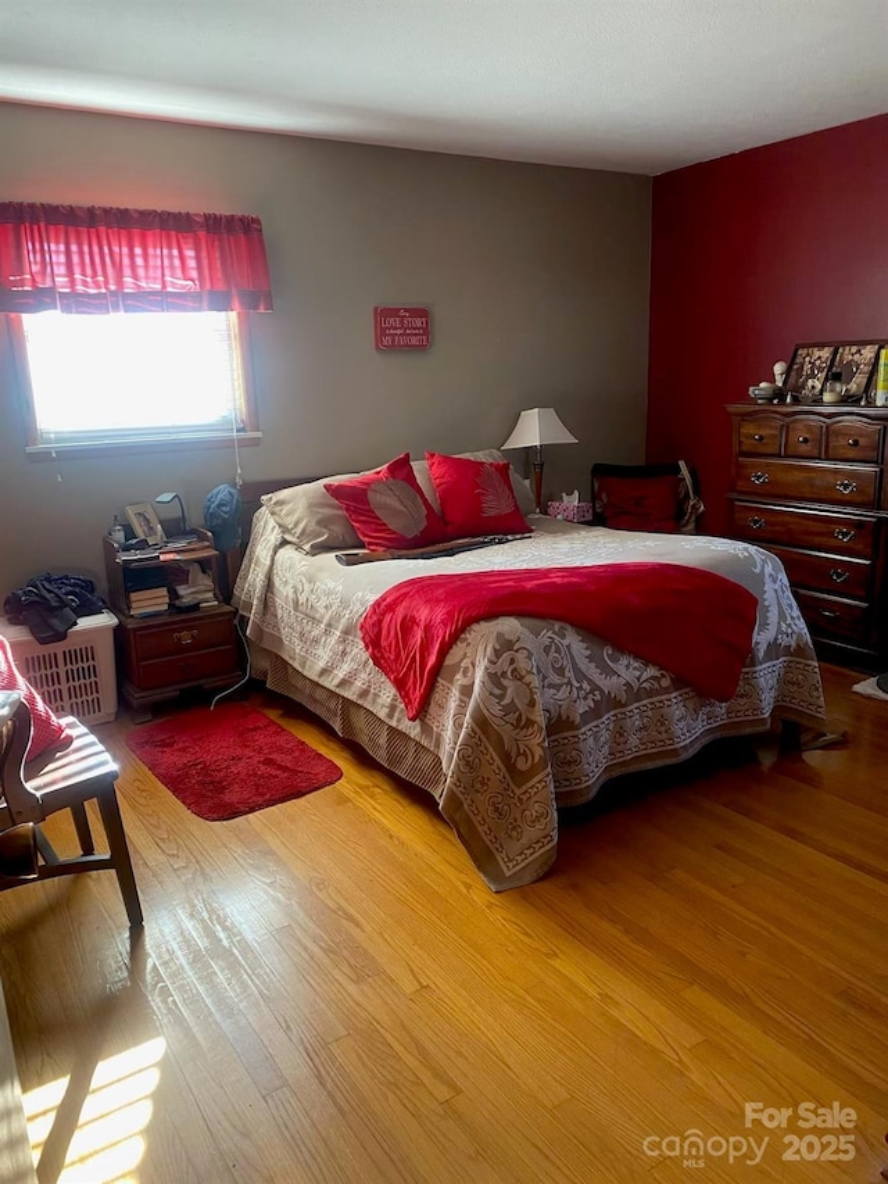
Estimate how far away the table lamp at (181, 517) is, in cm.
375.5
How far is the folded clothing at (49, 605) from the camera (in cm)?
336.5
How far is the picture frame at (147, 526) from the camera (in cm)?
368.6
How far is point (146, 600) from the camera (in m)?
3.52
